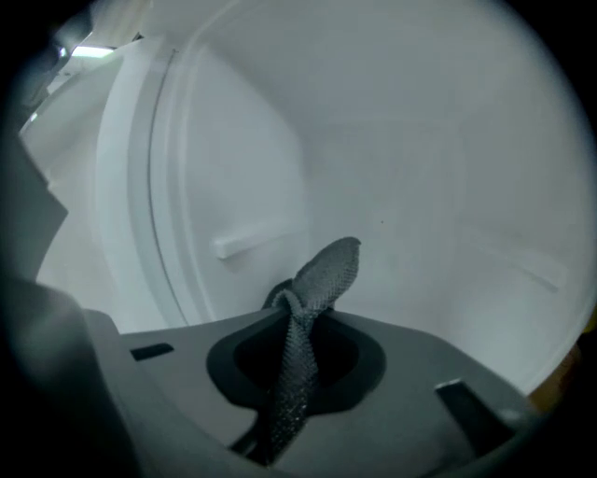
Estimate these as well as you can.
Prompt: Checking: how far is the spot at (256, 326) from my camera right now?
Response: 6.8 cm

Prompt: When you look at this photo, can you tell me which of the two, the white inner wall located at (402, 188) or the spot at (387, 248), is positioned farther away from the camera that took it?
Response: the spot at (387, 248)

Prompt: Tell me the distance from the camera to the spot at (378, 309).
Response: 18.4 cm

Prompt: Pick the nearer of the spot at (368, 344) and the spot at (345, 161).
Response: the spot at (368, 344)

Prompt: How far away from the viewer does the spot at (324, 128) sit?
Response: 15.0 cm

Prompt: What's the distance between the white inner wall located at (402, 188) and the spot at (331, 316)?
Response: 16.2 cm

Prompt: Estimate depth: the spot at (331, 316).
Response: 8.4 cm

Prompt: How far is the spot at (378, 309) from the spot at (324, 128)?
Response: 26.4 cm

